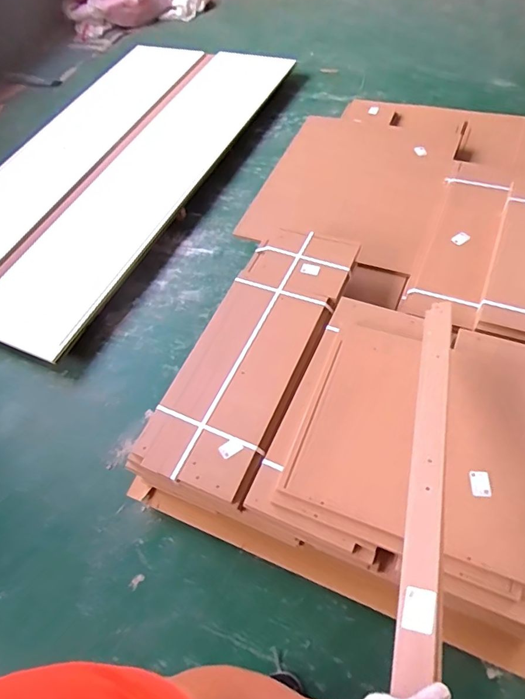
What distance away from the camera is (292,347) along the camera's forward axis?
150.1 cm

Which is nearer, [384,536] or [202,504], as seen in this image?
[384,536]

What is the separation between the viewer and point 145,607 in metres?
1.379

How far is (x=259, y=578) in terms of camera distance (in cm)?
139.0

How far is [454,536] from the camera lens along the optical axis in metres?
1.106

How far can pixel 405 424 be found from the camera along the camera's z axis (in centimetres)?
120.7

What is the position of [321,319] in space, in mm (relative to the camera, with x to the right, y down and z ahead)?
(197, -101, 1556)

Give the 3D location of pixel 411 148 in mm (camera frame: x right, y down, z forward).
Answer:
(707, -959, 2255)

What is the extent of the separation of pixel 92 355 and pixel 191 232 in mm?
785

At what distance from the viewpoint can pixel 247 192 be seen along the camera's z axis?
2364mm

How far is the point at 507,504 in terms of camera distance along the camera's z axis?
1.133 m

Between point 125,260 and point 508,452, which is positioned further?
point 125,260

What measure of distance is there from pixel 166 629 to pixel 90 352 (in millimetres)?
1073

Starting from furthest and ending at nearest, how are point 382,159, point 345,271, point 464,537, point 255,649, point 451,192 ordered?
1. point 382,159
2. point 451,192
3. point 345,271
4. point 255,649
5. point 464,537

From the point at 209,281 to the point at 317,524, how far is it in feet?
4.051

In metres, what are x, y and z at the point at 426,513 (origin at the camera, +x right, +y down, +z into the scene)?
(0.280, 0.281, 0.792)

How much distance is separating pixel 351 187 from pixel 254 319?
85.9 centimetres

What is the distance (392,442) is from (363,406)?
126mm

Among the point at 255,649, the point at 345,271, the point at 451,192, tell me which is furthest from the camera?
the point at 451,192

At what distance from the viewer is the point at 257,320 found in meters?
1.551

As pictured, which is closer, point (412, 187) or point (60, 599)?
point (60, 599)

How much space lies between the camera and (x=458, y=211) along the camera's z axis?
1890 mm

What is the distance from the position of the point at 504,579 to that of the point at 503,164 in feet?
5.914
